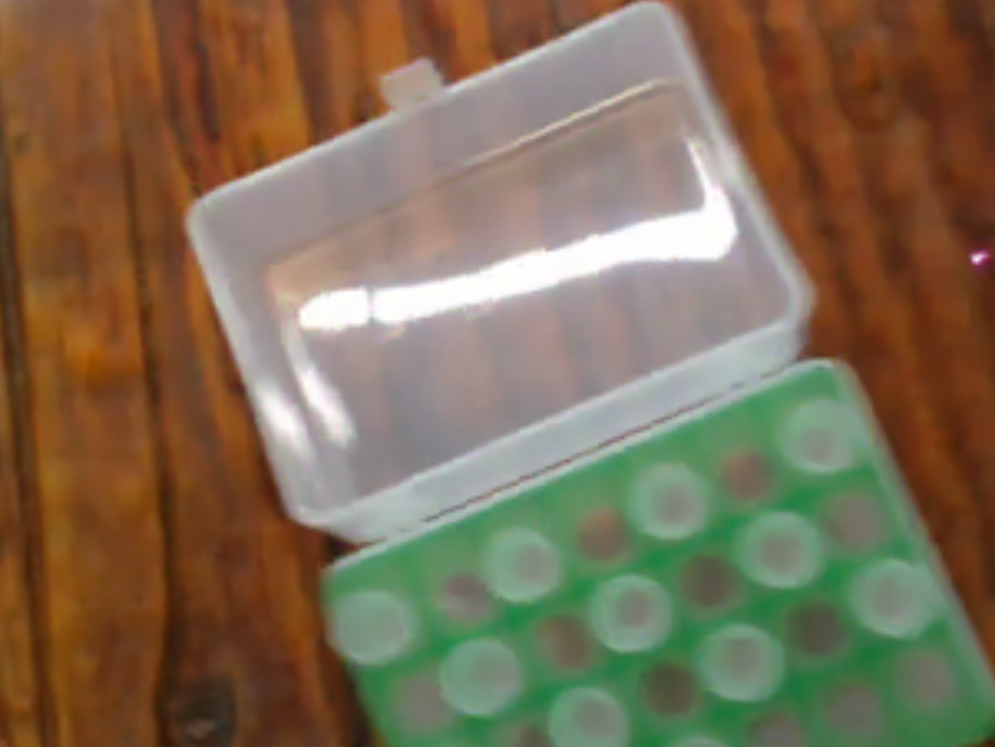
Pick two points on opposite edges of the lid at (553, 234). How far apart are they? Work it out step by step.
Real span ≈ 15.8 cm
Edges: (242, 371), (735, 154)
Apparent span = √((735 - 242)² + (371 - 154)²) = 539 px
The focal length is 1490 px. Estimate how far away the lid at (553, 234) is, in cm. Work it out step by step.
Depth = focal length × real span / apparent span = 1490 × 15.8 / 539 = 43.7 cm
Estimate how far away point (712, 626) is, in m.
0.296
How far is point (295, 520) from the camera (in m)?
0.440
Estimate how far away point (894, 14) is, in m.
0.441
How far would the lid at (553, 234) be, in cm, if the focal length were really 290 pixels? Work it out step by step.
Depth = focal length × real span / apparent span = 290 × 15.8 / 539 = 8.5 cm
